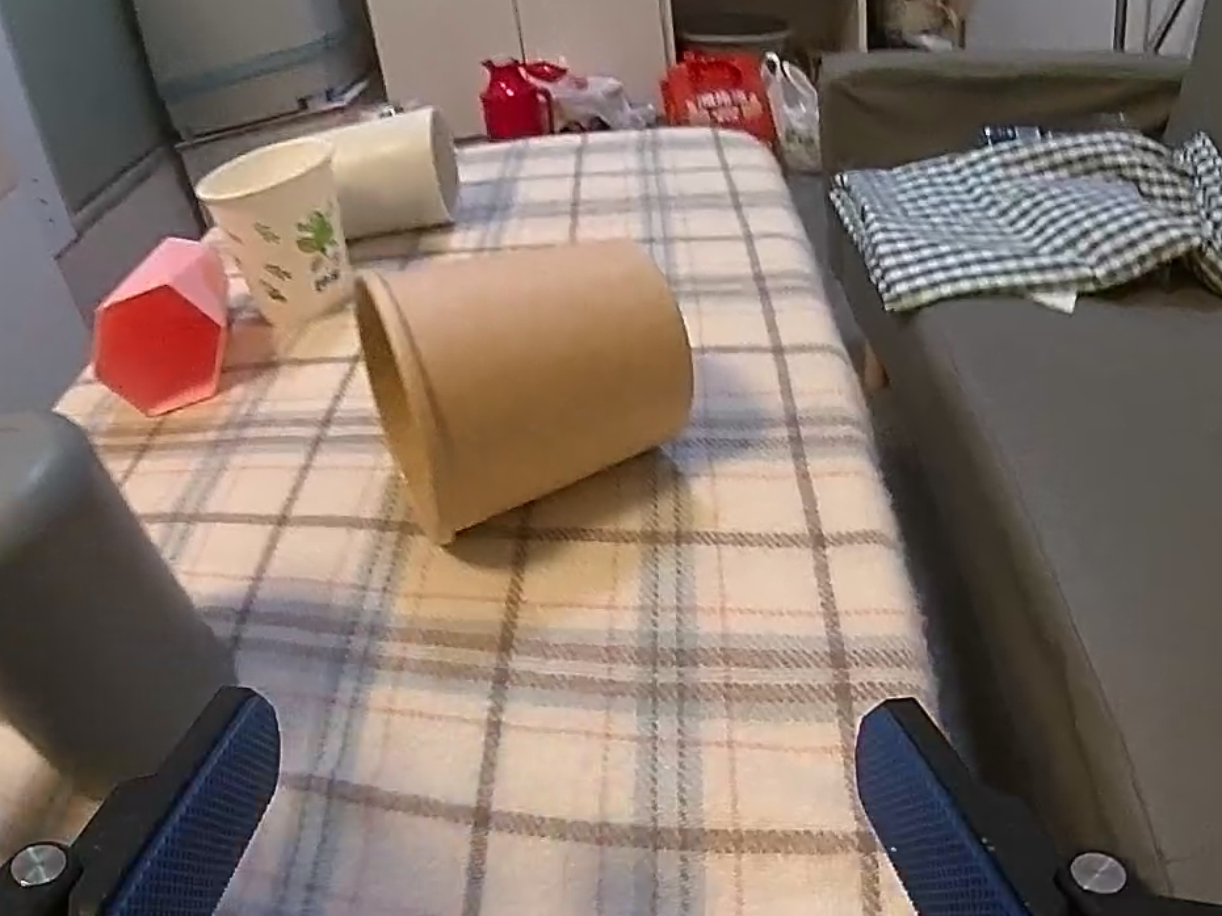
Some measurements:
What's the minimum gripper opening that fits around the brown paper cup at column 516, row 375?
Around 2.8 inches.
From where this photo was taken, how far away is the pink hexagonal cup at column 159, row 347?
Around 13.2 inches.
